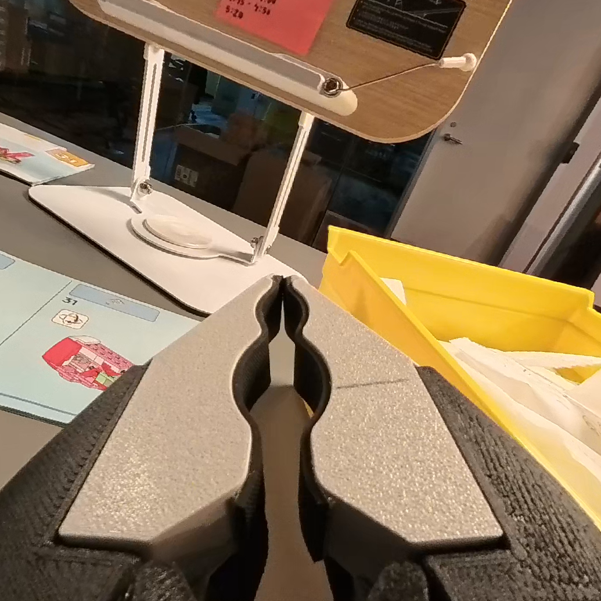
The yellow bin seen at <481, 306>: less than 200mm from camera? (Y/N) N
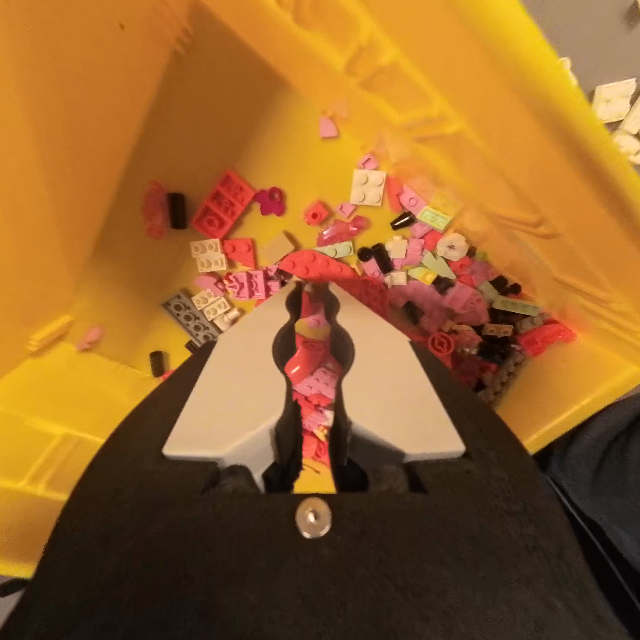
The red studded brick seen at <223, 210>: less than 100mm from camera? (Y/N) N
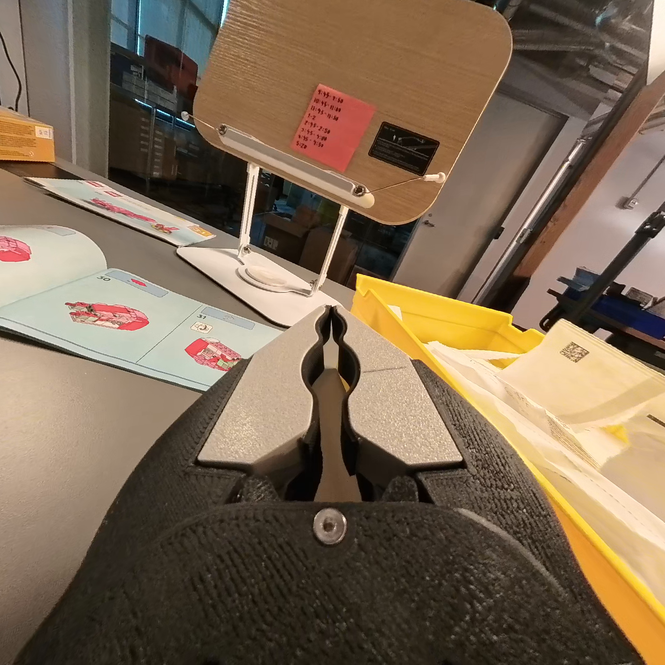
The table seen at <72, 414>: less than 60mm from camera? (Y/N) N
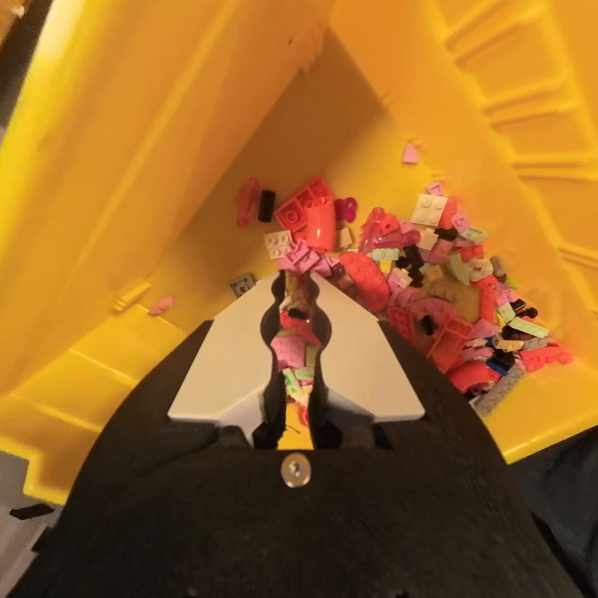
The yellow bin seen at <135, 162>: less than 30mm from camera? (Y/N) N
